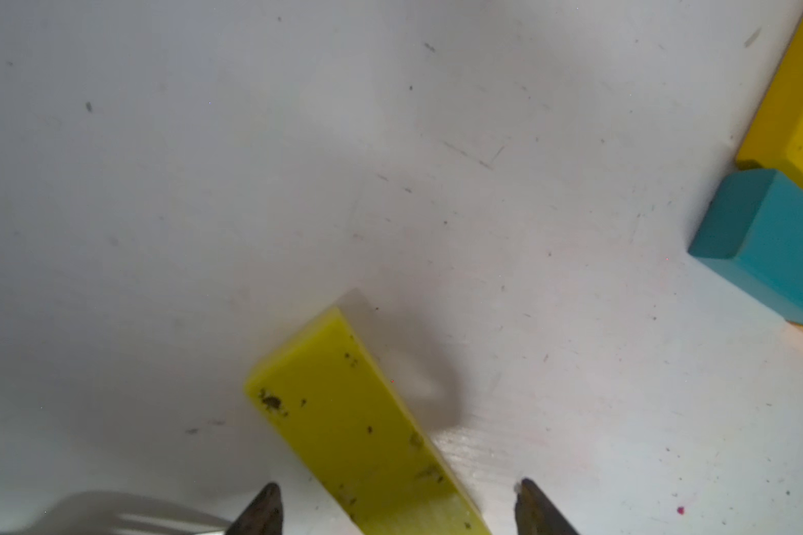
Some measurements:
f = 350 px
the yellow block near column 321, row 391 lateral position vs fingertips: left by 18 millimeters
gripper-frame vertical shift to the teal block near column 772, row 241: up by 54 millimeters
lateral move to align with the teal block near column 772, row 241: right by 120 millimeters
